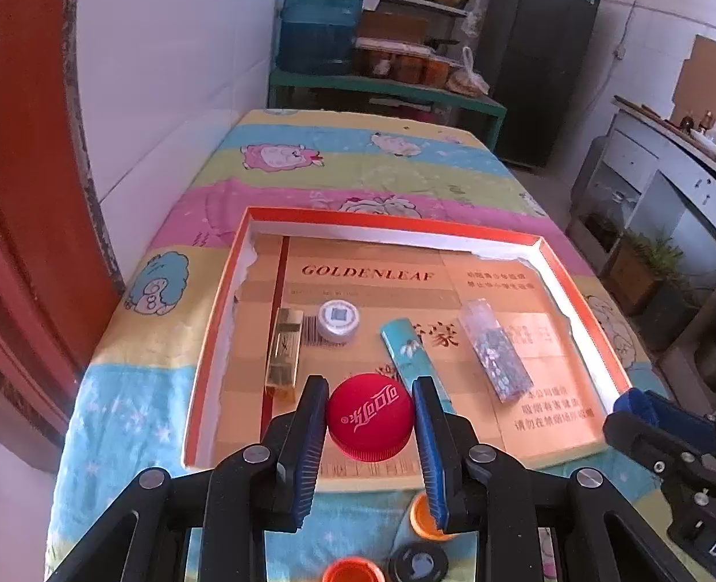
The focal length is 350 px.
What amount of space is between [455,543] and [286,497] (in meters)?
0.14

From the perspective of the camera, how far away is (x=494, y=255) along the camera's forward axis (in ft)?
1.14

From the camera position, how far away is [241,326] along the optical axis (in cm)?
24.1

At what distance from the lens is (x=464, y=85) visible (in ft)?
3.41

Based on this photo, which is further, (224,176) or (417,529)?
(224,176)

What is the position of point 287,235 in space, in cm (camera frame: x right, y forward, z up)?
(-6.5, 31.9, 5.1)

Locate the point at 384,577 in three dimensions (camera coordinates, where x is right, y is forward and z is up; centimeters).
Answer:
(1.2, 13.7, -14.6)

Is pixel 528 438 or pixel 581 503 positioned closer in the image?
pixel 581 503

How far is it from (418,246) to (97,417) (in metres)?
0.30

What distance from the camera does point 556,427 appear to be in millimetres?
211

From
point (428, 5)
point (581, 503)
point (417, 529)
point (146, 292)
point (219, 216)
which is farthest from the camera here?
point (428, 5)

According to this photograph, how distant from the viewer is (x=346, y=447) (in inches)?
4.26

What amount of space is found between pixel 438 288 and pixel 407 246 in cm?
6.1

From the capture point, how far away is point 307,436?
89 millimetres

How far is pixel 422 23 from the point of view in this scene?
38.57 inches

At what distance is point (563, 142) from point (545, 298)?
2.40m

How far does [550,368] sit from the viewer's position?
24.9 cm

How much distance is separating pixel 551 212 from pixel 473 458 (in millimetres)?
1986

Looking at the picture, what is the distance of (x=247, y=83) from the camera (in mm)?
657

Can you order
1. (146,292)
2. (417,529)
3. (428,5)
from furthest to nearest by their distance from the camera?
(428,5) > (146,292) > (417,529)

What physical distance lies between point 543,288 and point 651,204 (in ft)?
4.24

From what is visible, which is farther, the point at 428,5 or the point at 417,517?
the point at 428,5

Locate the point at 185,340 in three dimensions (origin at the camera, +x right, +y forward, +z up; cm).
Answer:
(-12.0, 22.5, -3.4)
